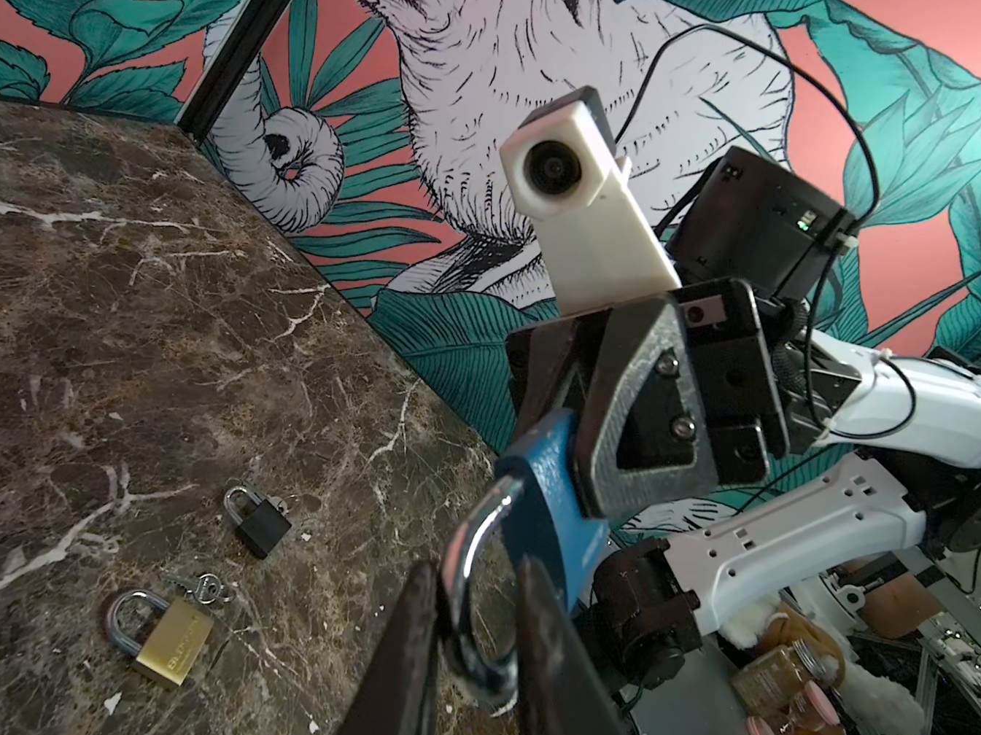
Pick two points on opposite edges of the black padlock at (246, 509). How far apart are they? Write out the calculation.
True size ≈ 5.3 cm
Edge pixels: (227, 490), (278, 542)
Size in the image = √((278 − 227)² + (542 − 490)²) = 73 px
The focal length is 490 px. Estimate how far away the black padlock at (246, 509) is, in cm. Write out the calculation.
Distance from the camera = focal length × true size / size in the image = 490 × 5.3 / 73 = 35.6 cm
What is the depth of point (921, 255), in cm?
61.8
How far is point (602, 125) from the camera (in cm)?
18.9
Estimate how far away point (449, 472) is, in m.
0.579
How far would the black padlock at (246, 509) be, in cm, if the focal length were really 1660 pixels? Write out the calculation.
Distance from the camera = focal length × true size / size in the image = 1660 × 5.3 / 73 = 120.5 cm
